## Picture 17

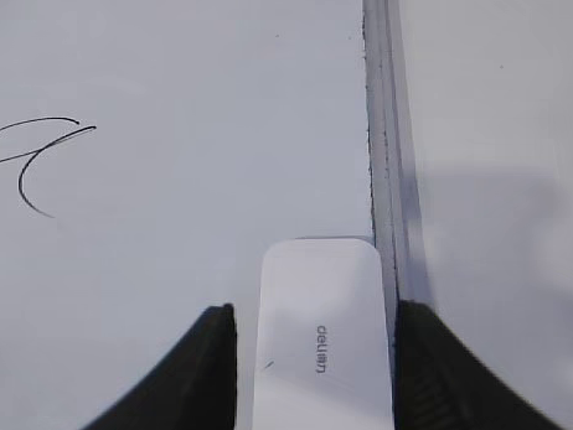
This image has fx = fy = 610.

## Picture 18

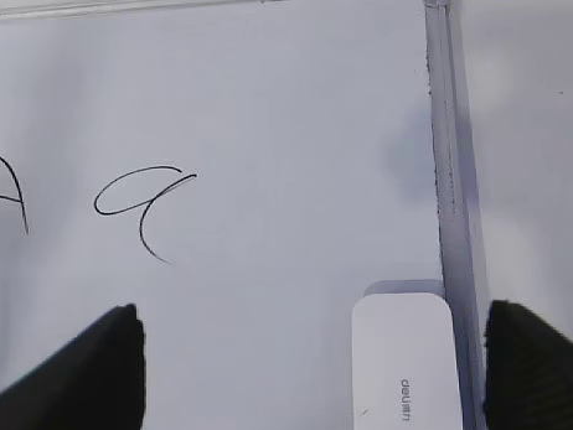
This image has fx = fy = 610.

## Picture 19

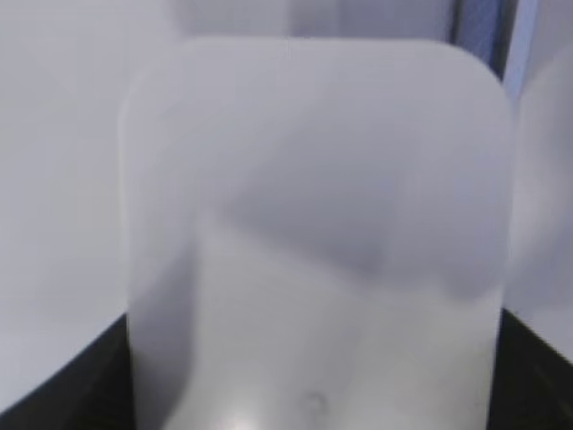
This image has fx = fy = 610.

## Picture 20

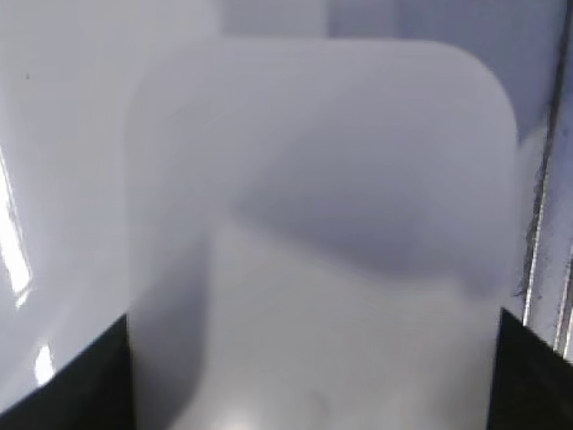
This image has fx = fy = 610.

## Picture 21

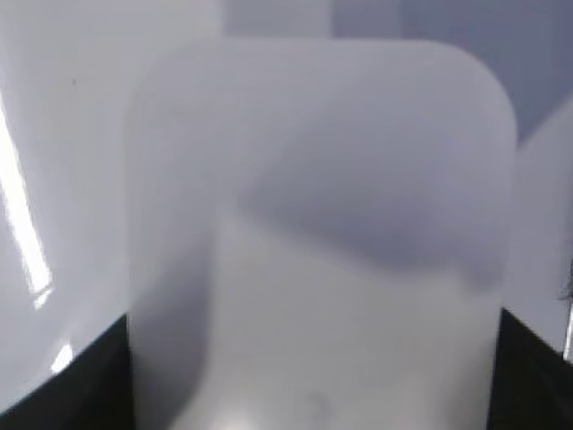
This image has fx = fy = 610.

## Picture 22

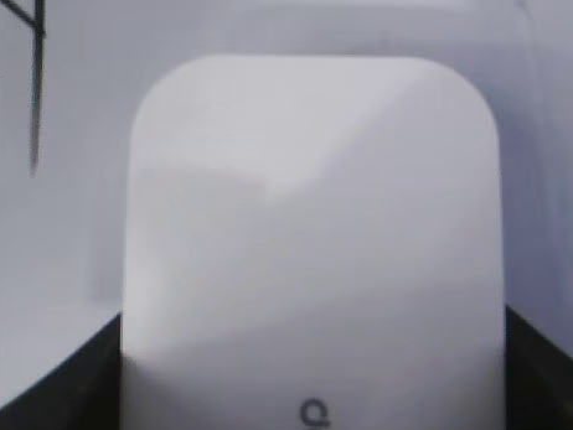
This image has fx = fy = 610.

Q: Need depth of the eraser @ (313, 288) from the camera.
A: roughly 95 mm
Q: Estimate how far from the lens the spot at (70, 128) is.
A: roughly 133 mm
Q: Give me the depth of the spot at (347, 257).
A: roughly 95 mm
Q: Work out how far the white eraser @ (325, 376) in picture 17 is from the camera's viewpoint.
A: roughly 274 mm
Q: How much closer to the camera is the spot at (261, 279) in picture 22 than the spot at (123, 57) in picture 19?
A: 62 mm
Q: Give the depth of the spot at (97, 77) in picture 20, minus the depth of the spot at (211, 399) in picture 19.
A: 72 mm
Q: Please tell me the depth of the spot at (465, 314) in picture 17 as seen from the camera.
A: roughly 323 mm
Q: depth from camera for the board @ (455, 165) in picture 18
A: roughly 445 mm
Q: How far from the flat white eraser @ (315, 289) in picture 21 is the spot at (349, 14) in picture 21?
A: roughly 91 mm
